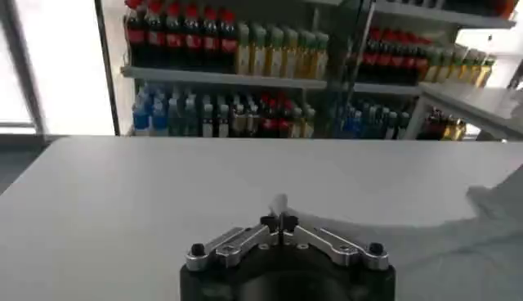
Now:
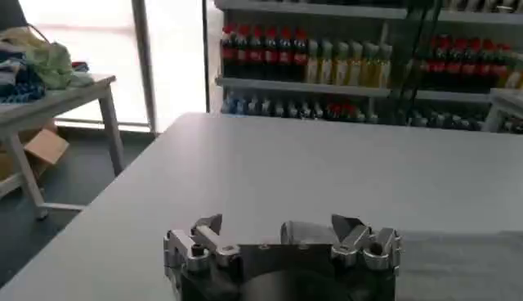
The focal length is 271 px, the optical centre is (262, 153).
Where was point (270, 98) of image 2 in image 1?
[194, 91]
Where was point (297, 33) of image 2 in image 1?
[224, 15]
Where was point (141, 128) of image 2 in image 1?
[22, 129]
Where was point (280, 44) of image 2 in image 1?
[204, 27]
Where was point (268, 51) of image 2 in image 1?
[189, 34]
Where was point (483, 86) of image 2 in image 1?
[408, 78]
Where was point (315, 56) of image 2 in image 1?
[247, 43]
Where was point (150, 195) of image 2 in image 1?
out of view
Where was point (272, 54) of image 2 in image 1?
[195, 39]
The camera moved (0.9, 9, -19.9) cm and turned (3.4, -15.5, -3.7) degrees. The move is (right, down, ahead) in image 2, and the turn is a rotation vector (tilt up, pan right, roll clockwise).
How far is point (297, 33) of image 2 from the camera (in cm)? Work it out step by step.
Match in image 1: (224, 15)
Lens distortion: small
Without the rotation = (224, 15) rotated by (-3.4, 15.5, 3.7) degrees = (306, 35)
Shift in x = 306 - 297 = 9 px, too small to triangulate
Depth ≈ 136.8 cm
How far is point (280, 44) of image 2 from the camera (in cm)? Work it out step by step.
Match in image 1: (204, 27)
Lens distortion: small
Without the rotation = (204, 27) rotated by (-3.4, 15.5, 3.7) degrees = (286, 47)
Shift in x = 286 - 280 = 6 px, too small to triangulate
Depth ≈ 132.2 cm
